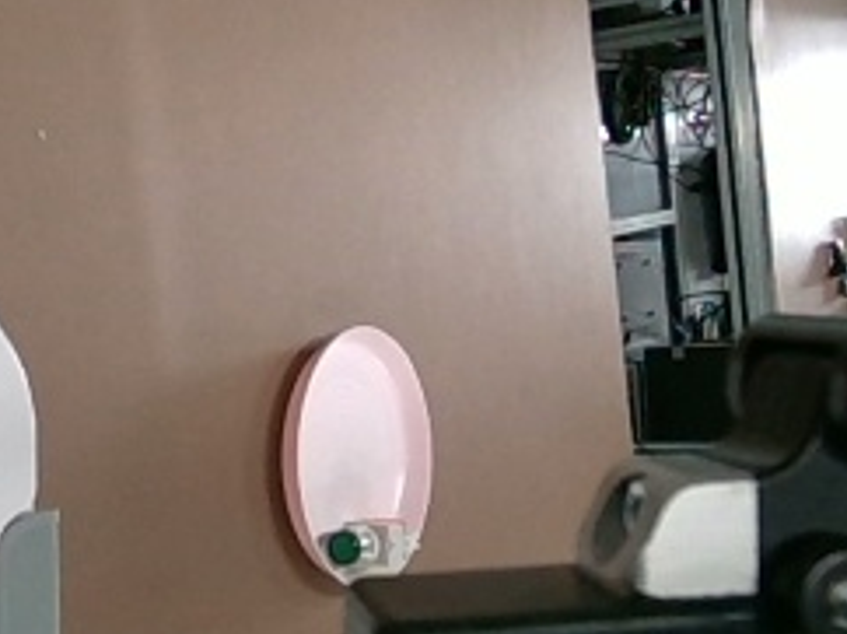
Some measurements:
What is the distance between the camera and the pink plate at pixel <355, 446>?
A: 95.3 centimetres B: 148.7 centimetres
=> A
